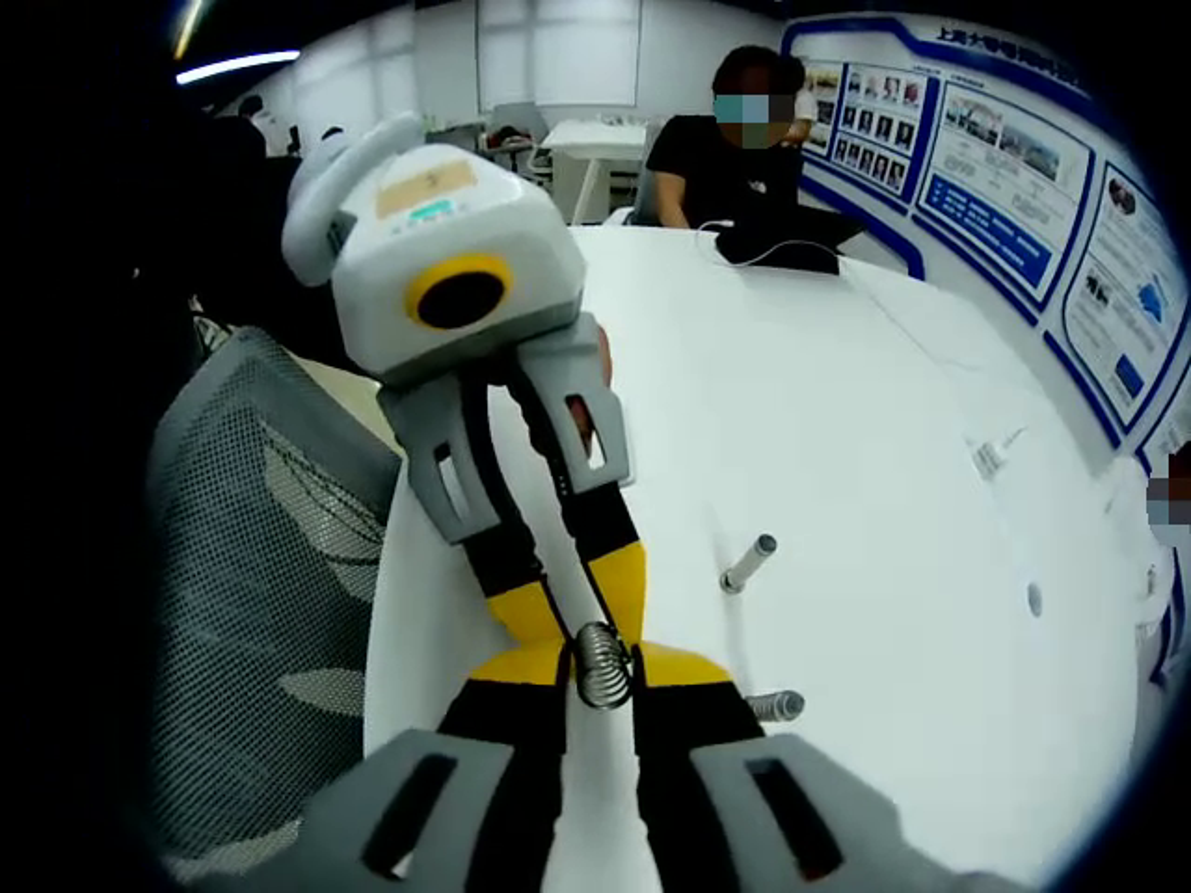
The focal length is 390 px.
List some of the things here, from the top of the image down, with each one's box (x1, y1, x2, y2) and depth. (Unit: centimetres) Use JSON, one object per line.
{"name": "white table", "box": [542, 119, 646, 223], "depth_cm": 134.6}
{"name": "gray mesh chair", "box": [627, 121, 664, 227], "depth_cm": 101.2}
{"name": "black laptop", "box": [716, 207, 865, 275], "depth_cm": 48.3}
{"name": "metal bolt", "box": [720, 534, 778, 595], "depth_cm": 21.5}

